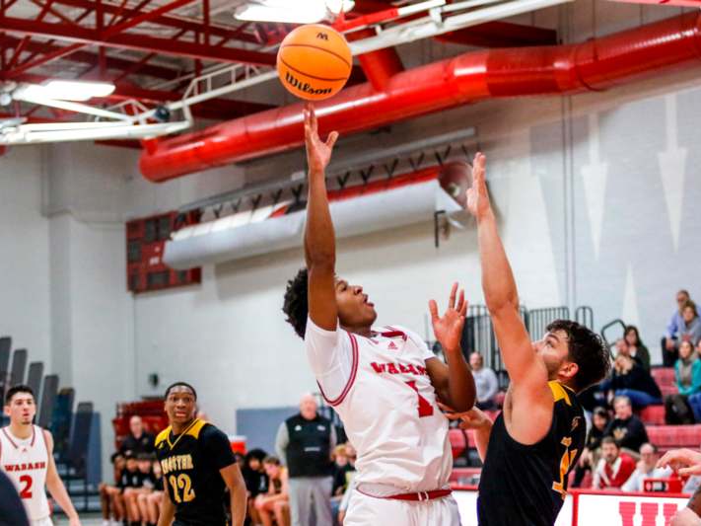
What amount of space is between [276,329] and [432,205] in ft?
19.0

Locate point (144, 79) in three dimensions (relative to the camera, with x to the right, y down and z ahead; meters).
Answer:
(-4.47, -3.98, 25.77)

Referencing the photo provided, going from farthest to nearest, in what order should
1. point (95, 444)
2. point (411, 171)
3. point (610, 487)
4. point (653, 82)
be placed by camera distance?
point (95, 444) → point (411, 171) → point (653, 82) → point (610, 487)

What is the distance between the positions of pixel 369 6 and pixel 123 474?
29.2ft

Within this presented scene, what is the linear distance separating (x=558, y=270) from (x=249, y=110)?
8.37 metres

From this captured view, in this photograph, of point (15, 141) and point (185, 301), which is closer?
point (15, 141)

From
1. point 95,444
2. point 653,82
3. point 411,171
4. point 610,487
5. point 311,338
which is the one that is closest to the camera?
point 311,338

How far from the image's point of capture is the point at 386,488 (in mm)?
5264

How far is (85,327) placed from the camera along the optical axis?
26876 millimetres

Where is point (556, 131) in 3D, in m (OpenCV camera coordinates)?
(3.26, -2.08, 18.72)

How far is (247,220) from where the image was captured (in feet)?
77.5

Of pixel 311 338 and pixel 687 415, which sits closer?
pixel 311 338

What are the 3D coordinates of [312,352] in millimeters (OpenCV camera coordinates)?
(-167, 390, 5154)

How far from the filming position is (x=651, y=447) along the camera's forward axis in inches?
523

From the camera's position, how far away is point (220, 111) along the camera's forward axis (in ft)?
78.7

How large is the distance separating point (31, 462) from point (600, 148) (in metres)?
10.9

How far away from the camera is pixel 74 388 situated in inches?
1046

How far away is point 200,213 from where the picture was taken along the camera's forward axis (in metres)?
25.5

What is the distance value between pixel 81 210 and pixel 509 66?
13211 mm

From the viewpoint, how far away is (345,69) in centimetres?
704

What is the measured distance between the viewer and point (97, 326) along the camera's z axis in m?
27.1

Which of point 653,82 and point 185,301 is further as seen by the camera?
point 185,301

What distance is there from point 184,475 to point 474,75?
10.0 m
